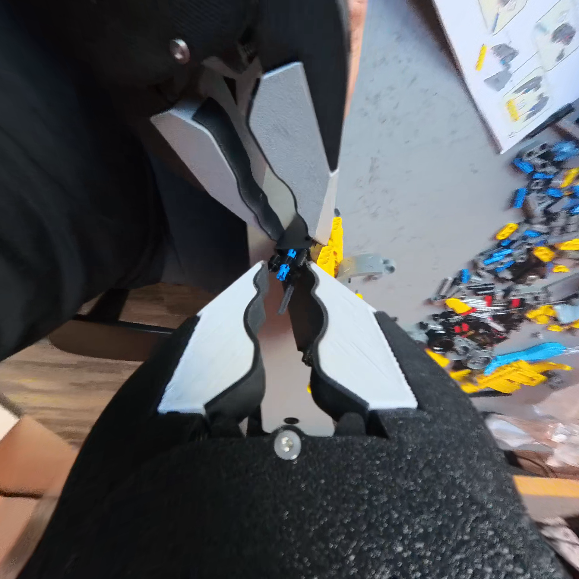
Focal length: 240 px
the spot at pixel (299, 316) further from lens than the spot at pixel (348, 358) Yes
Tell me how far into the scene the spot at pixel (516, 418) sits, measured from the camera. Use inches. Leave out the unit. 16.9
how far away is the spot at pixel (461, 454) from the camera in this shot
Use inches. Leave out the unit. 2.1
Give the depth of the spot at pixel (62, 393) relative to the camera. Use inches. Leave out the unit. 78.6
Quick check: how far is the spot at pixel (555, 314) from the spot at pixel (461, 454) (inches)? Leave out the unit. 14.0
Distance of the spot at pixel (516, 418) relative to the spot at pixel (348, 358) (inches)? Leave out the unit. 22.1
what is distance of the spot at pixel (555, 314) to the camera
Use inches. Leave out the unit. 11.2
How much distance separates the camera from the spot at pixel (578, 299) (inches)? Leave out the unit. 10.4
